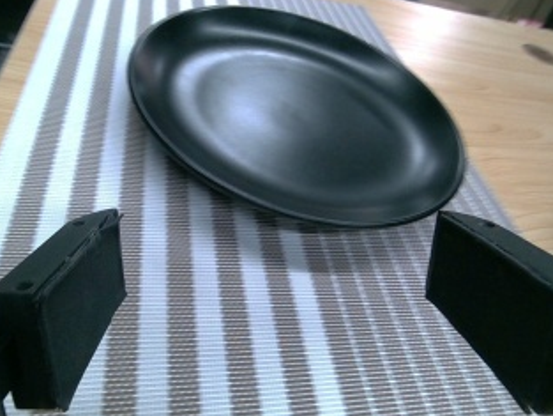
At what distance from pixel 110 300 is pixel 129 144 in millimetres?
139

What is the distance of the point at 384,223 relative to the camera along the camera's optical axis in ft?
0.60

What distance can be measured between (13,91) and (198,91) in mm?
109

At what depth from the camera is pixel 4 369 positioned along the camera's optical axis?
59 millimetres

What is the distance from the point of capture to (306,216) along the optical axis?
17.1cm

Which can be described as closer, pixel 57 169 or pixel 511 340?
pixel 511 340

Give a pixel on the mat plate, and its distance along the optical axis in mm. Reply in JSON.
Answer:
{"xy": [292, 110], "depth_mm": 267}

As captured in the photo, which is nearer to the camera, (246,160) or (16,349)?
(16,349)

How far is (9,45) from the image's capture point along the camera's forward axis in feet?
3.82

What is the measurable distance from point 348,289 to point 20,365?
149mm

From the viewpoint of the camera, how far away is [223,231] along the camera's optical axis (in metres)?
0.19

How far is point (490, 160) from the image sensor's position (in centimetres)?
30.2

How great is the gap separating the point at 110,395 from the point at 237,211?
0.332 feet

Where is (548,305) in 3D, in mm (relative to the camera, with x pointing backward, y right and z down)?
(-70, 47, 17)

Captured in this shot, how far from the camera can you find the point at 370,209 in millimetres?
209

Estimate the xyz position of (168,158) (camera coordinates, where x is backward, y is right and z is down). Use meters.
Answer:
(-0.207, -0.060, -0.027)

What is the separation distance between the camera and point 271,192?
206mm

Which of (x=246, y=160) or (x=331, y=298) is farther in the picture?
(x=246, y=160)
